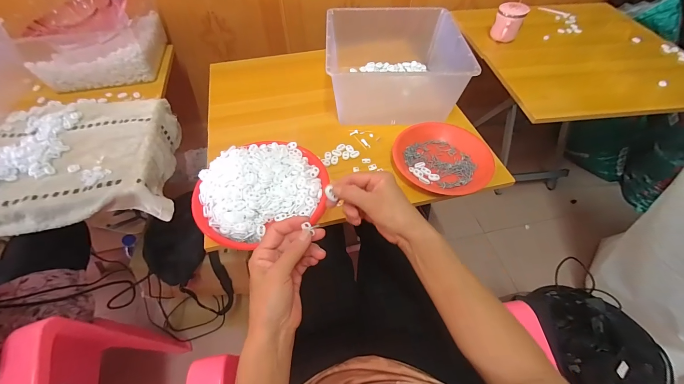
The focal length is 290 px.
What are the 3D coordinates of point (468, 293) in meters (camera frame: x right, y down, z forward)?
(0.153, 0.123, 0.347)

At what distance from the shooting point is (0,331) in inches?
17.29

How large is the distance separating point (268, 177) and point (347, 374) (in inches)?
13.21

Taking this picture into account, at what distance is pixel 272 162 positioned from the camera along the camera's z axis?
54.8 cm

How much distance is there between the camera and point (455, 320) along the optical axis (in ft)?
1.166

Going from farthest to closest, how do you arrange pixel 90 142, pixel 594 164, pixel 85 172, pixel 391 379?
pixel 594 164, pixel 90 142, pixel 85 172, pixel 391 379

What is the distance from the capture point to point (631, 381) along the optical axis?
0.480 metres

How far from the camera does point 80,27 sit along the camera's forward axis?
2.130ft

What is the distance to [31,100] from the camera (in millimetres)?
691

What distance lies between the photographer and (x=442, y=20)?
700 millimetres

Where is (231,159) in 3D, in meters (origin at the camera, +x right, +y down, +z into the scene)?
(-0.205, -0.059, 0.533)

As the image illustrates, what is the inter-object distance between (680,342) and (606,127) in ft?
2.425

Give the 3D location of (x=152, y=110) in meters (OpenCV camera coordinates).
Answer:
(-0.445, -0.191, 0.678)

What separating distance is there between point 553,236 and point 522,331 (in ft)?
2.841

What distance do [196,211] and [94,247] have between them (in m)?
0.725

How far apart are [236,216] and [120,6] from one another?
0.674 meters

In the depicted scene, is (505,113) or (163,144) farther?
(505,113)

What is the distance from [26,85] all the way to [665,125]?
6.100 ft

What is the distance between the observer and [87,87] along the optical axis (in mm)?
715

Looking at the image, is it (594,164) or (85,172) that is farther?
(594,164)

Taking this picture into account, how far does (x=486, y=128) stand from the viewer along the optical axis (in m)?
1.118

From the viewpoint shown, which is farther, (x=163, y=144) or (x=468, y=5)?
(x=468, y=5)

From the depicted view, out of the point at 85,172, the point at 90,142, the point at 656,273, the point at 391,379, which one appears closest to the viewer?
the point at 391,379
